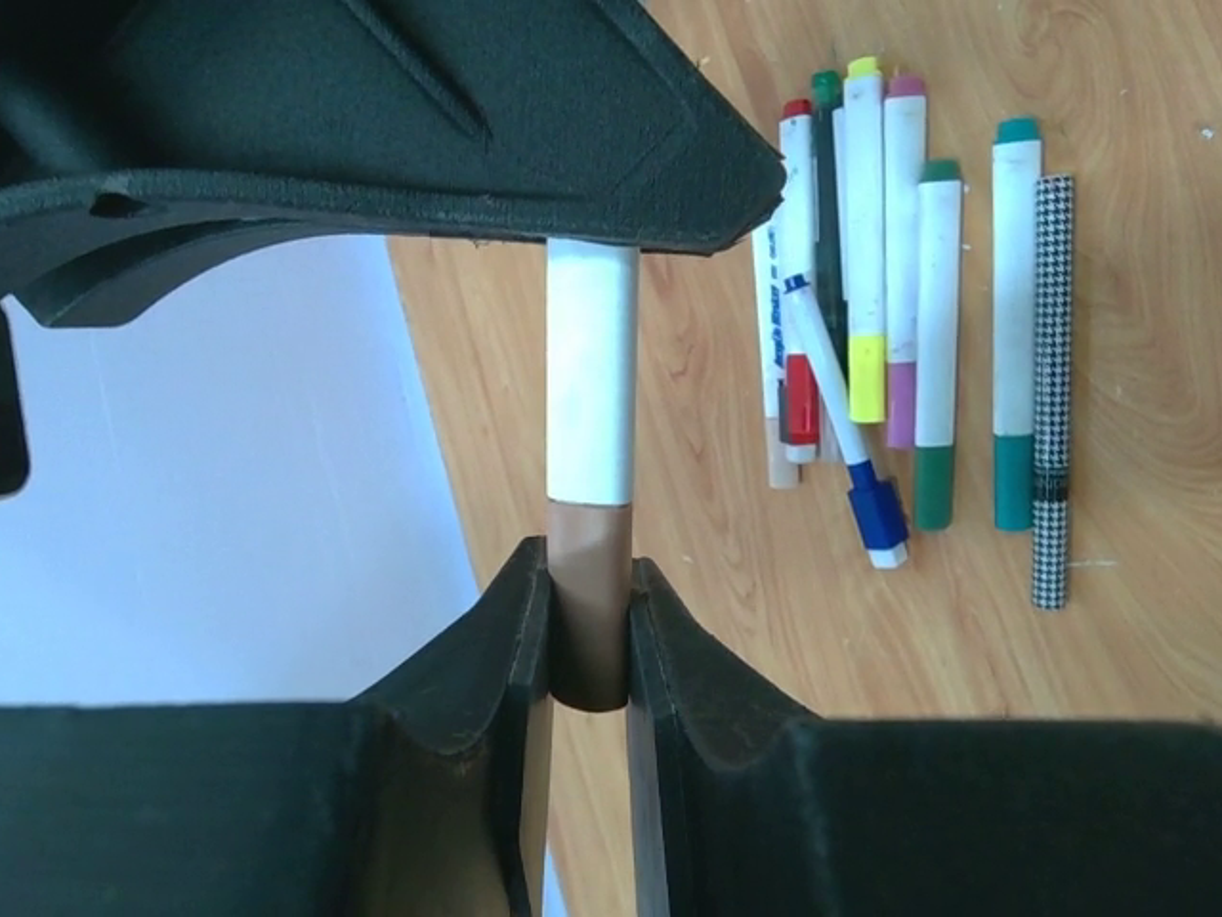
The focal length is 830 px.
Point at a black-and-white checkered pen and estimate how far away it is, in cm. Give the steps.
Pixel: (1051, 314)
Edge pixels: (1050, 608), (1055, 176)
Apparent size = sqrt((1055 - 1050)**2 + (608 - 176)**2) = 432 px
True size ~ 12.8 cm
Distance = focal length * true size / apparent size = 830 * 12.8 / 432 = 24.6 cm
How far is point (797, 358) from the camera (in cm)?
31.4
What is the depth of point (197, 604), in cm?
61.3
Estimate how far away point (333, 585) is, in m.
0.661
